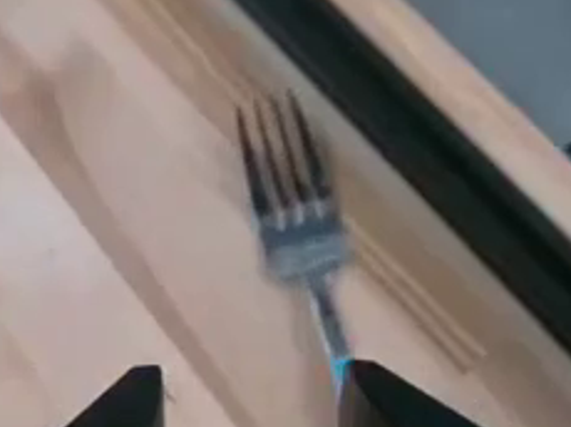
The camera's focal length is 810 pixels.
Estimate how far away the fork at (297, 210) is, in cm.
29.0
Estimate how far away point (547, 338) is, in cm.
25.2
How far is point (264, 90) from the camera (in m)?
0.29
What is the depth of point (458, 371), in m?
0.26
